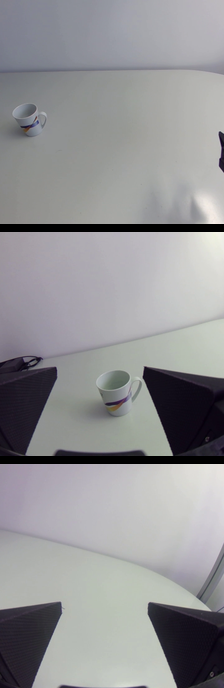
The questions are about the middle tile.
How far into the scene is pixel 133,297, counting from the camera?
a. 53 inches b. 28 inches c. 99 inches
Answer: b
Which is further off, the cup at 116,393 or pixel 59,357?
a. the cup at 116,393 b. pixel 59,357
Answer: b
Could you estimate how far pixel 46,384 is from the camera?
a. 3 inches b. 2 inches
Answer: a
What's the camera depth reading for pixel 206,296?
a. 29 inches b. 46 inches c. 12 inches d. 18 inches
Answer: a
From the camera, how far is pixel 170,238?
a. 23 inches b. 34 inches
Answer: a
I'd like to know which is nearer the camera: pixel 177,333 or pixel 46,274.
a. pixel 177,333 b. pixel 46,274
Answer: b
